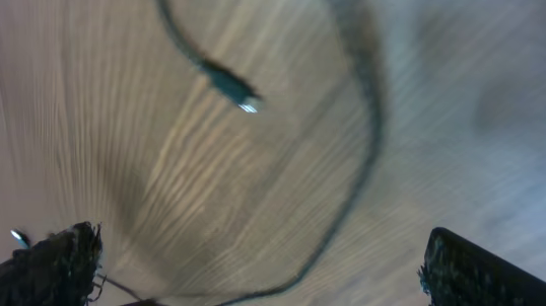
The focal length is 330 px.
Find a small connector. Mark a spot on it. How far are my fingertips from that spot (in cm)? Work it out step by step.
Where the fingertips would meet: pixel (266, 242), depth ≈ 9.5 cm
Small connector: pixel (227, 83), depth ≈ 19.2 cm
Ahead = object depth − fingertip depth = 19.2 − 9.5 = 9.7 cm
Right of the fingertips ≈ -2.3 cm
Down from the fingertips ≈ -5.7 cm
Total distance = √(ahead² + right² + down²) = √(9.7² + (-2.3)² + (-5.7)²) = 11.5 cm
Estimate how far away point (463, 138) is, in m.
0.141
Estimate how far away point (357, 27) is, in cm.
14.2
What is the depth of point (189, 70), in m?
0.205
